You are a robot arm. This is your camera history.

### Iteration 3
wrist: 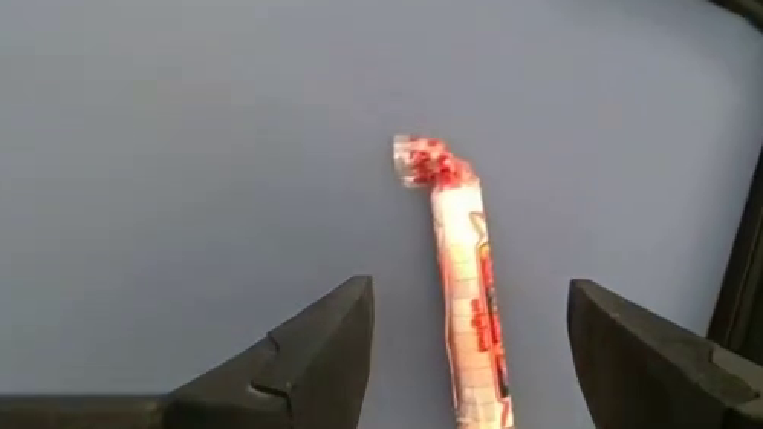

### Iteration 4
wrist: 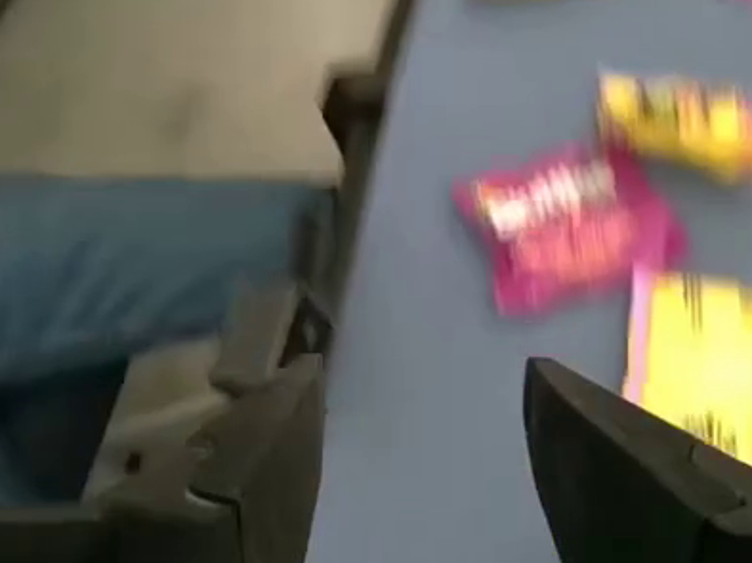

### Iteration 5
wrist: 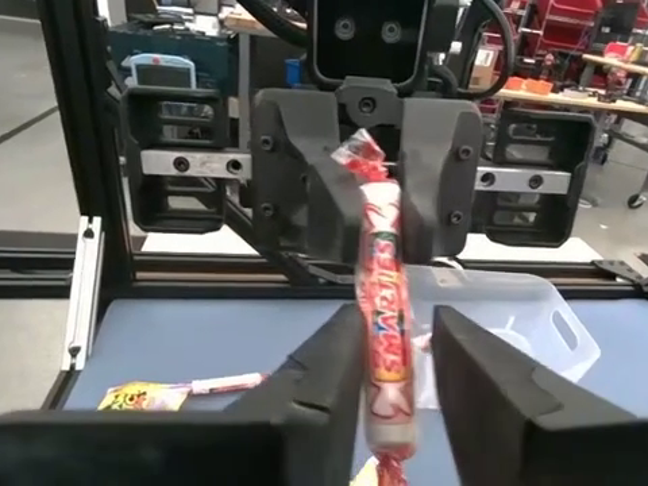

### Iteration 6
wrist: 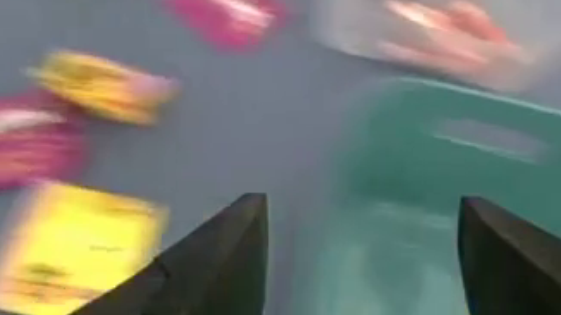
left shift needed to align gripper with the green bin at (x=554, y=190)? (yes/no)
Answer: no
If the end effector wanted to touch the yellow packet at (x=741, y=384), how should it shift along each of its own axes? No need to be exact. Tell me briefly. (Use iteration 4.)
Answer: 122mm right, 60mm down and 97mm forward, gripper frame.
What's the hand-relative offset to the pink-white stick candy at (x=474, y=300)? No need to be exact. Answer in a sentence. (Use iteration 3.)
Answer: That's 0mm left, 4mm down and 5mm forward.
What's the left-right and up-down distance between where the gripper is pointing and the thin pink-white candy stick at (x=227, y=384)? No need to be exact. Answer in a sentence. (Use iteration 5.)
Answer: Shift 135mm left and 210mm down.
